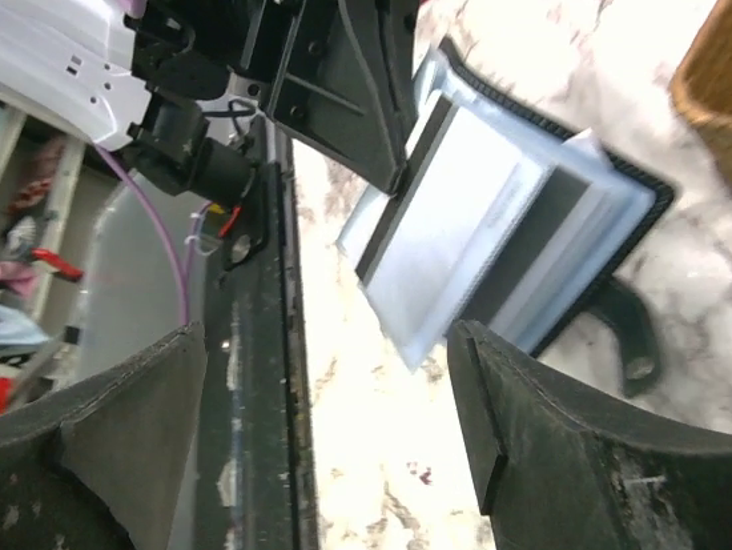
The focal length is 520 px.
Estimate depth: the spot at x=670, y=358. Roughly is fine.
23 cm
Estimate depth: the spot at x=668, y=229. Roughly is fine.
25 cm
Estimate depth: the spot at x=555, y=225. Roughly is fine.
16 cm
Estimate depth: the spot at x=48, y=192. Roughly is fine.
253 cm
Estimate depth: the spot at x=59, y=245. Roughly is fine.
227 cm
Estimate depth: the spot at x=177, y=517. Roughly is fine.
46 cm
